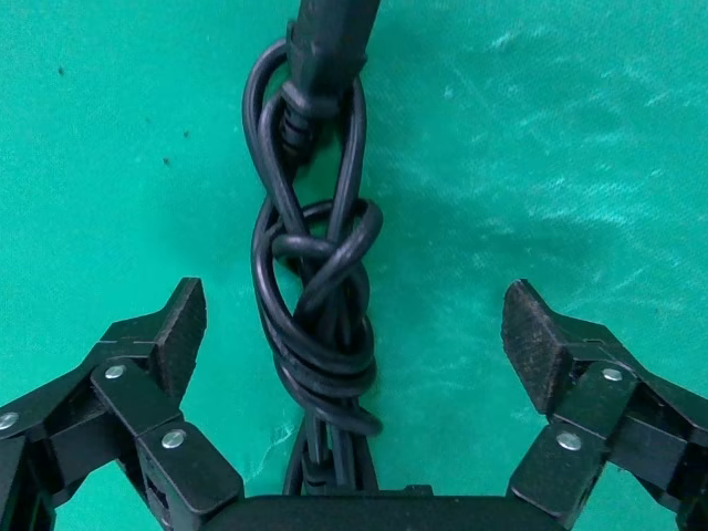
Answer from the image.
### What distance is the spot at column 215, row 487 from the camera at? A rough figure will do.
Roughly 8 cm from the viewpoint.

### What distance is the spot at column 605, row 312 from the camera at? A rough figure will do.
Roughly 17 cm from the viewpoint.

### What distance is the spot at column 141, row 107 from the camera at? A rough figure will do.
Roughly 16 cm from the viewpoint.

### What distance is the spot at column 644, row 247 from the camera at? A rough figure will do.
Roughly 16 cm from the viewpoint.

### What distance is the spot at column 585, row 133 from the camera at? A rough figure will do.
Roughly 15 cm from the viewpoint.

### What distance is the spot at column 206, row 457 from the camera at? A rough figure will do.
Roughly 8 cm from the viewpoint.

